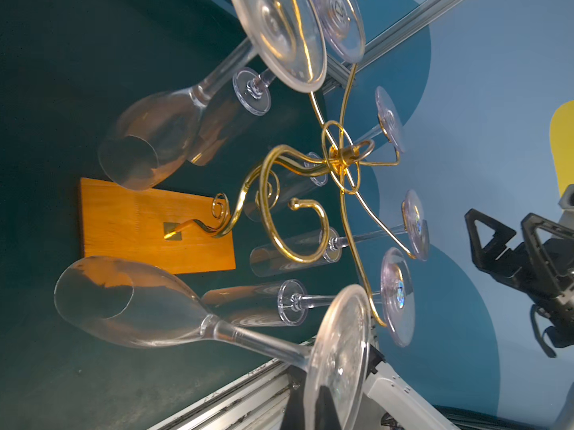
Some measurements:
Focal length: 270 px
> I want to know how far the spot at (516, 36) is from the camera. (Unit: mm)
611 millimetres.
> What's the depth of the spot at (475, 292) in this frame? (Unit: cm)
65.1 centimetres.
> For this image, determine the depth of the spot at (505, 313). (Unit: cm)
60.5 centimetres.
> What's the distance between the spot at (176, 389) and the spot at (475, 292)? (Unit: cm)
71.0 centimetres.
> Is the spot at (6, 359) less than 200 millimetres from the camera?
No.
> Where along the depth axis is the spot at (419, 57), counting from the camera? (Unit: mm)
755 millimetres.
